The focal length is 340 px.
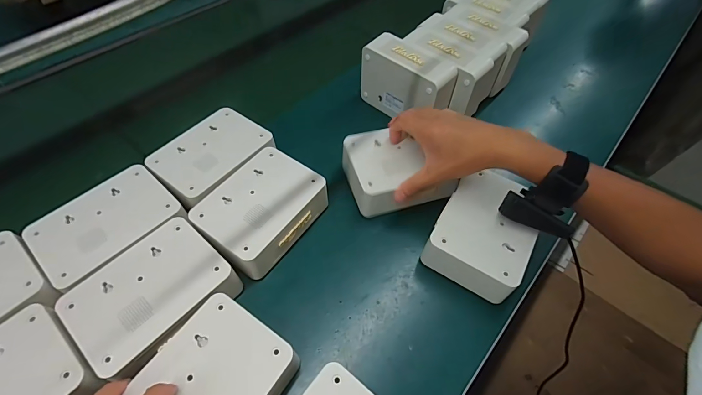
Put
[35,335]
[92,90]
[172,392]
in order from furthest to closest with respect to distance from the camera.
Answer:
[92,90]
[35,335]
[172,392]

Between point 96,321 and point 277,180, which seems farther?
point 277,180

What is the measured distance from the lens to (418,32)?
1.741 feet

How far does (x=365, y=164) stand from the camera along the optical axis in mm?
442

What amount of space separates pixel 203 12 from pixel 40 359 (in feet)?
2.31

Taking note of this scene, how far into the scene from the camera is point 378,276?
1.347 feet

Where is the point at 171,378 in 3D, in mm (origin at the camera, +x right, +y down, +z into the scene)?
(-154, 155, 291)

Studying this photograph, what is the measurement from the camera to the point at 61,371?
0.29 meters

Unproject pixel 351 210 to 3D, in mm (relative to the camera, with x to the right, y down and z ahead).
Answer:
(1, 18, 458)

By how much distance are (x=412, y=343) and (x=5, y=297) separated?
0.40 meters

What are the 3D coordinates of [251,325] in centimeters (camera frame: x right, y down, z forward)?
(-9.4, 12.1, 32.2)

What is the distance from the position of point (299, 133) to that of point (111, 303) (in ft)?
1.17

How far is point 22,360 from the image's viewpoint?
0.975 feet

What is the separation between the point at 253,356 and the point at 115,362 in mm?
120

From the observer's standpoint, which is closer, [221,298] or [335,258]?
[221,298]

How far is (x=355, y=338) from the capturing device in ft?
1.22

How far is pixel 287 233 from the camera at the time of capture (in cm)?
39.5

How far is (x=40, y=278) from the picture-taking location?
33.9 centimetres

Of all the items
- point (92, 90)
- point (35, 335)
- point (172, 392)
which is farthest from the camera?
point (92, 90)

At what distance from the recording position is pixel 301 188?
0.42m

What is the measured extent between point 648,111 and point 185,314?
1356 mm

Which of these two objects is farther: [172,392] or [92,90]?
[92,90]

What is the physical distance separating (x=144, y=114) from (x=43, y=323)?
16.29 inches
